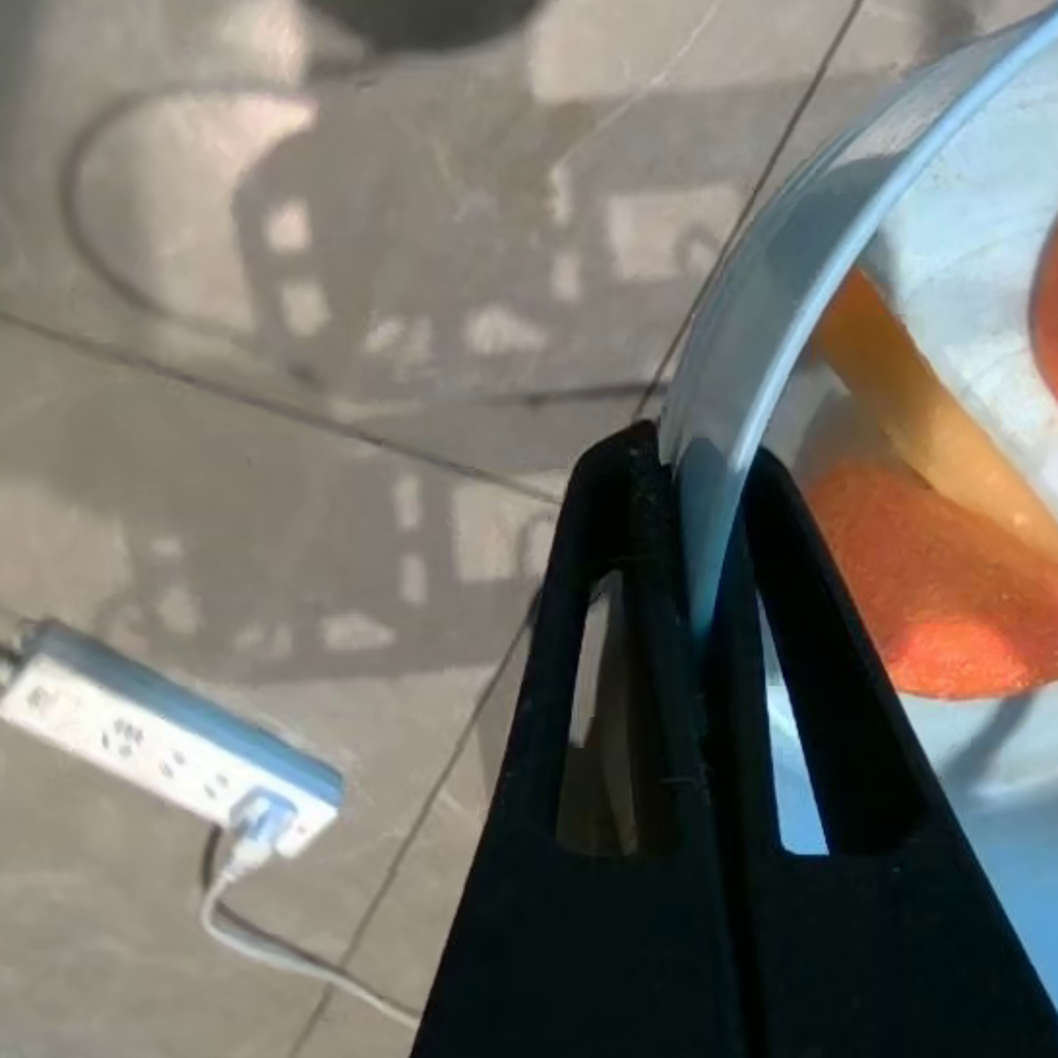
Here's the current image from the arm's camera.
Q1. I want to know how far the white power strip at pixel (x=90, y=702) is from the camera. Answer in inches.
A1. Depth: 27.8 inches.

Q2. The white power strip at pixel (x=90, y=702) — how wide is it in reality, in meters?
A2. It's about 0.062 meters across.

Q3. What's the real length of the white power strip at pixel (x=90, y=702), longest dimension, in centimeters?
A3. Estimated 20.4 centimeters.

